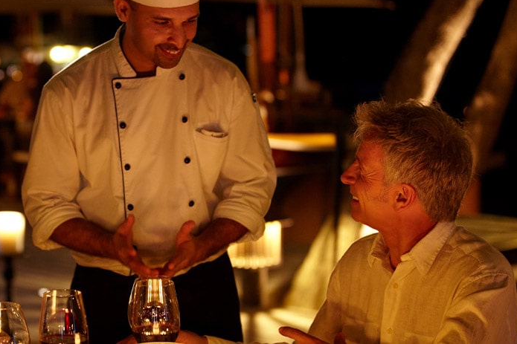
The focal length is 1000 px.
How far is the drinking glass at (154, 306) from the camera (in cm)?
217.8
